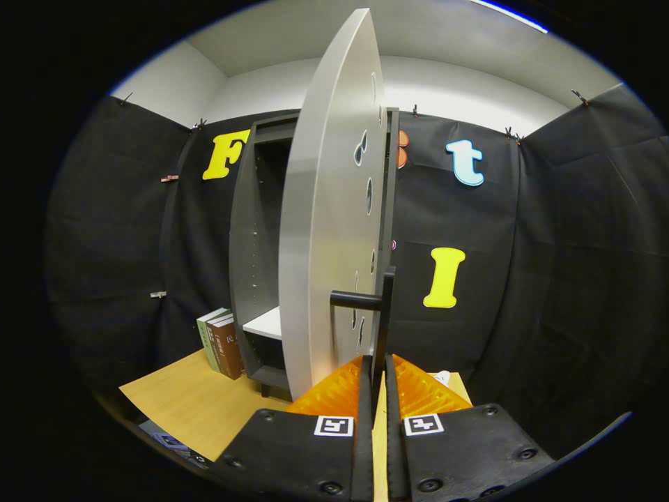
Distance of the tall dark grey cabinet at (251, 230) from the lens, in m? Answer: 0.580 m
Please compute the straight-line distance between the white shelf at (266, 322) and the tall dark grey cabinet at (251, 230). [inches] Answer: 11.3 in
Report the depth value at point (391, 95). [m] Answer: 0.798 m
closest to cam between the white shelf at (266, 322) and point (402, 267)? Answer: the white shelf at (266, 322)
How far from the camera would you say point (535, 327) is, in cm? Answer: 53.6 cm
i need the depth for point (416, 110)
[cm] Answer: 77.5 cm
